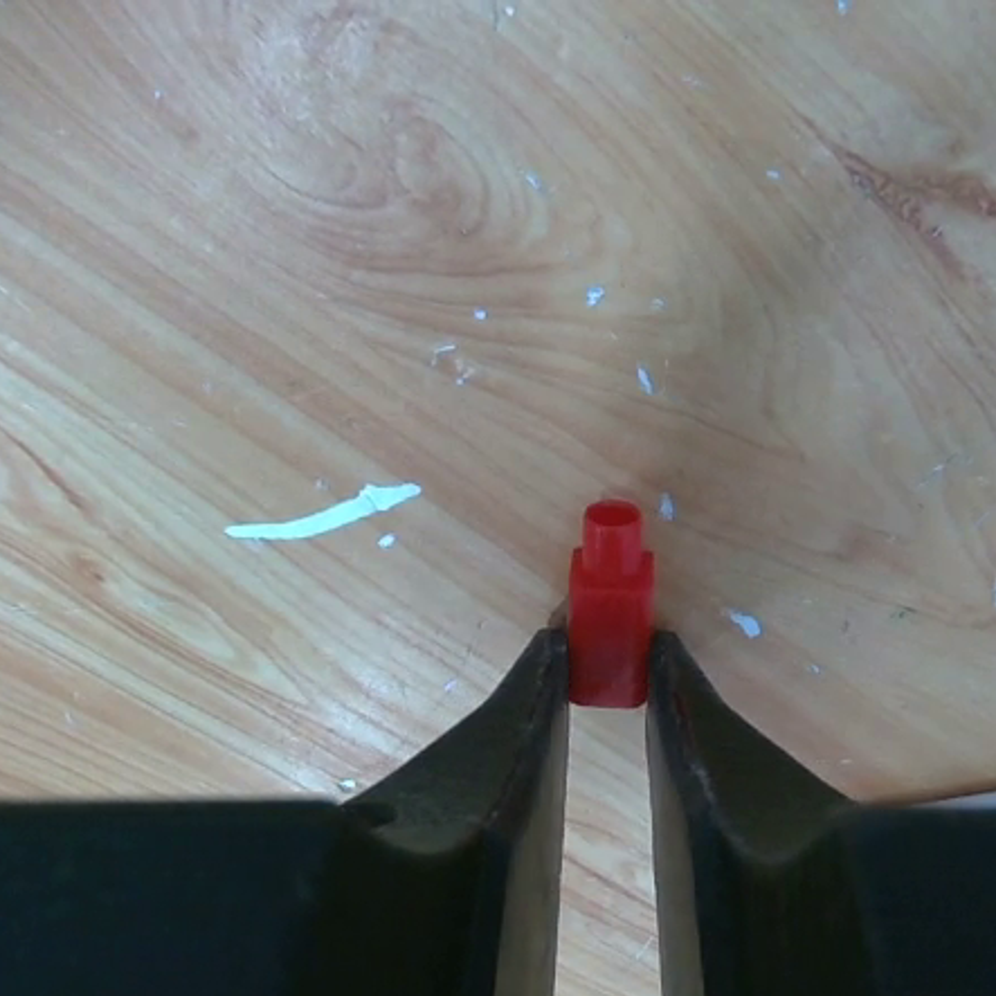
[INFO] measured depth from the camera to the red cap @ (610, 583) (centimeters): 13.2
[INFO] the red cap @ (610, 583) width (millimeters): 12
